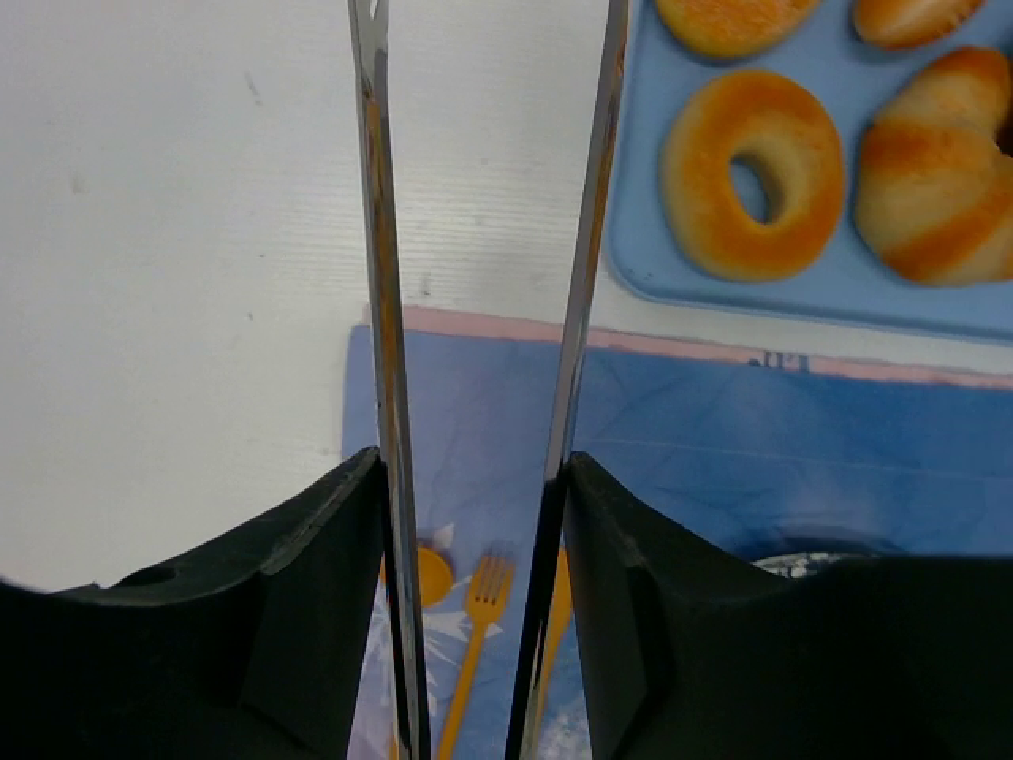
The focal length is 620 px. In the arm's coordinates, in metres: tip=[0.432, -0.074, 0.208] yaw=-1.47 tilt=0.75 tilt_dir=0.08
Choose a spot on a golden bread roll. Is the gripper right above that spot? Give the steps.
Golden bread roll: pixel (751, 117)
Going straight down, the gripper lands at: (484, 374)
Gap right in the picture ≈ 0.119 m
Gap up in the picture ≈ 0.121 m
Picture right, in the arm's axes = (cos(yaw), sin(yaw)) = (cos(-1.47), sin(-1.47)) = (0.101, -0.995)
Picture up, in the arm's axes = (-sin(yaw), cos(yaw)) = (0.995, 0.101)
Move = gap right * picture right + gap up * picture up = 0.119 * (0.101, -0.995) + 0.121 * (0.995, 0.101) = (0.132, -0.106) m
Goal = tip + move = (0.432, -0.074) + (0.132, -0.106) = (0.564, -0.180) m
Distance to move = sqrt(0.132^2 + (-0.106)^2) = 0.169 m
Lined up (within 0.02 m)? 0.169 >= 0.02, so no
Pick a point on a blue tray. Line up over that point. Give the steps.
Blue tray: pixel (849, 288)
Going straight down, the gripper lands at: (484, 374)
Gap right in the picture ≈ 0.190 m
Gap up in the picture ≈ 0.047 m
Picture right, in the arm's axes = (cos(yaw), sin(yaw)) = (cos(-1.47), sin(-1.47)) = (0.101, -0.995)
Picture up, in the arm's axes = (-sin(yaw), cos(yaw)) = (0.995, 0.101)
Move = gap right * picture right + gap up * picture up = 0.190 * (0.101, -0.995) + 0.047 * (0.995, 0.101) = (0.066, -0.184) m
Goal = tip + move = (0.432, -0.074) + (0.066, -0.184) = (0.498, -0.258) m
Distance to move = sqrt(0.066^2 + (-0.184)^2) = 0.195 m
Lined up before the move (within 0.02 m)? 0.195 >= 0.02, so no
